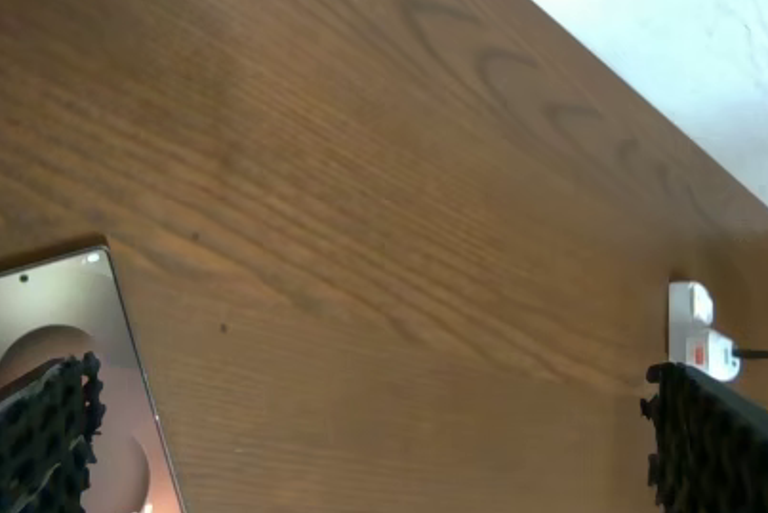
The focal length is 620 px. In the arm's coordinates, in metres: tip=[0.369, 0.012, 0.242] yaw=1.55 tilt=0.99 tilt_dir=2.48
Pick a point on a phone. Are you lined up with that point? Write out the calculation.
Phone: pixel (35, 313)
Where the gripper would land if lowered vertically: (14, 364)
Offset right in the image ≈ 0.005 m
Offset up in the image ≈ 0.022 m
Image right, in the arm's axes = (cos(yaw), sin(yaw)) = (cos(1.55), sin(1.55)) = (0.021, 1.000)
Image up, in the arm's axes = (-sin(yaw), cos(yaw)) = (-1.000, 0.021)
Move = offset right × image right + offset up × image up = 0.005 × (0.021, 1.000) + 0.022 × (-1.000, 0.021) = (-0.022, 0.005) m
New position = tip + move = (0.369, 0.012) + (-0.022, 0.005) = (0.347, 0.017) m
Length of the move = √((-0.022)² + 0.005²) = 0.023 m
Lined up (within 0.02 m)? 0.023 ≥ 0.02, so no
